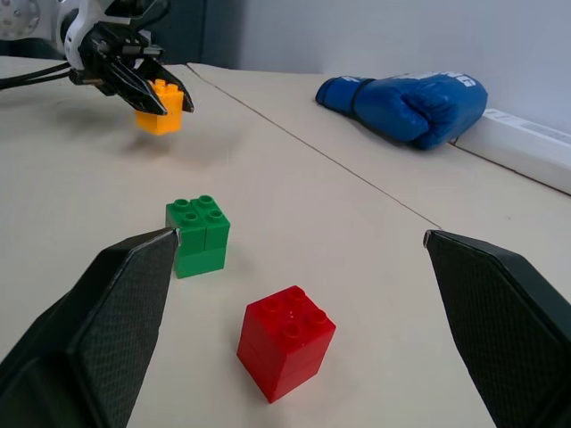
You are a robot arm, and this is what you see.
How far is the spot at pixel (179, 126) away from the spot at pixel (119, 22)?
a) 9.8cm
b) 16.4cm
a
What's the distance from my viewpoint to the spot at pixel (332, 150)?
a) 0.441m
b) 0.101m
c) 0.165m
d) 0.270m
a
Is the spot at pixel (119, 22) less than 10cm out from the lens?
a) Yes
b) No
b
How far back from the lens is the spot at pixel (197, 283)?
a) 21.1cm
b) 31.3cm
a
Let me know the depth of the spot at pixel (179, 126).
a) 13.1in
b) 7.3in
a
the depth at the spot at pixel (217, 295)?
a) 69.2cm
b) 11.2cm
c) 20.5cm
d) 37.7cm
c
